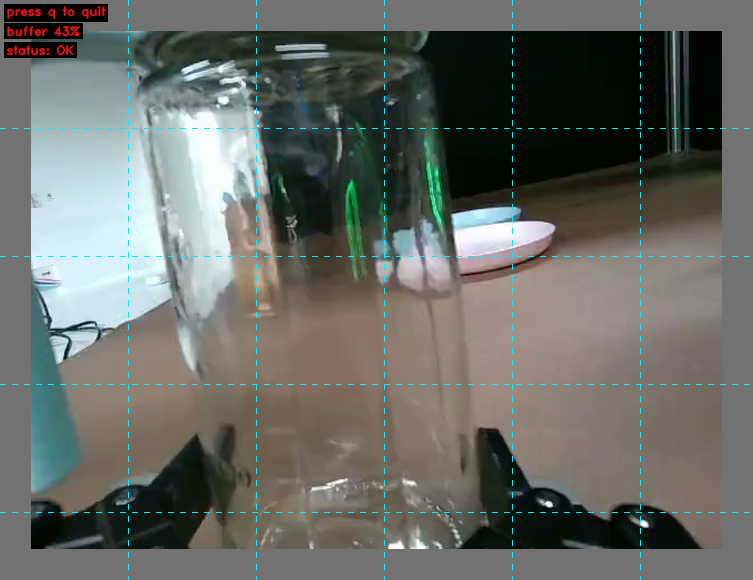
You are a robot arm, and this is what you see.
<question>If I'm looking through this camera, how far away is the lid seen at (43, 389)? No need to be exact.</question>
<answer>~12 centimeters.</answer>
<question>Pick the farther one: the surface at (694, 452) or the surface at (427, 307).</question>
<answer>The surface at (694, 452).</answer>
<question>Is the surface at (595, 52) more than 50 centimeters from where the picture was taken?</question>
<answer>Yes.</answer>
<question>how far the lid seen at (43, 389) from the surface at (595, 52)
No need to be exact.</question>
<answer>~134 centimeters.</answer>
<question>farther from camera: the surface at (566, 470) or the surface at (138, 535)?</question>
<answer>The surface at (566, 470).</answer>
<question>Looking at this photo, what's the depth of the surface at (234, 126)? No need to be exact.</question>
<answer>~8 centimeters.</answer>
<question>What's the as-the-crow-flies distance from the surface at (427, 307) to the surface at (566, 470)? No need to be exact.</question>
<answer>~10 centimeters.</answer>
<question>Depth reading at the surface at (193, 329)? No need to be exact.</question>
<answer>~9 centimeters.</answer>
